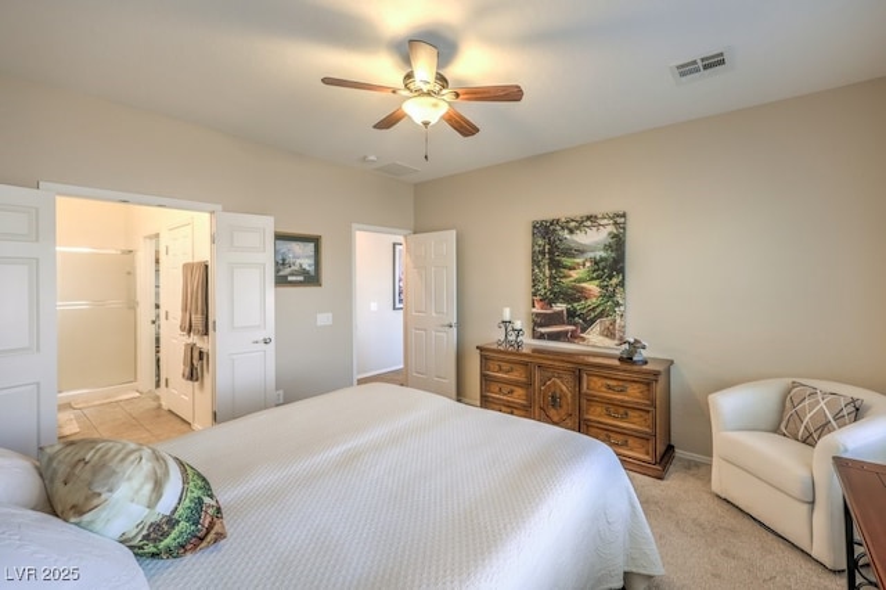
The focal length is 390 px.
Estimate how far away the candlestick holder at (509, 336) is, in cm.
399.4
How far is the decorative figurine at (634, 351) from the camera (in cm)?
318.4
